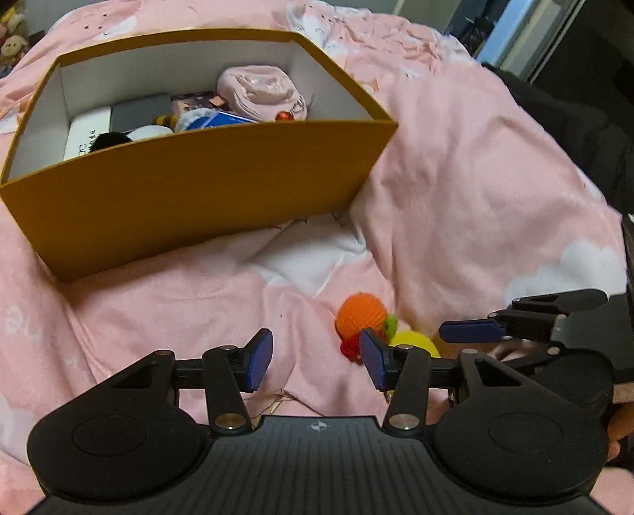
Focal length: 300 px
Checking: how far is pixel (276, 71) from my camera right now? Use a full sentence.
Looking through the camera, pixel (276, 71) is about 31.5 cm away.
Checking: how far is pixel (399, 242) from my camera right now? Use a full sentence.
Looking through the camera, pixel (399, 242) is about 27.1 cm away.
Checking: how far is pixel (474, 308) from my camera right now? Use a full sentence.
Looking through the camera, pixel (474, 308) is about 22.2 cm away.
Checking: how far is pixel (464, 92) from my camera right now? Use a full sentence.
Looking through the camera, pixel (464, 92) is about 25.8 cm away.
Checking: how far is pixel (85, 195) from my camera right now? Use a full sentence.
Looking through the camera, pixel (85, 195) is about 13.3 cm away.
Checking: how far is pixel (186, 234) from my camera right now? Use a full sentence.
Looking through the camera, pixel (186, 234) is about 21.7 cm away.
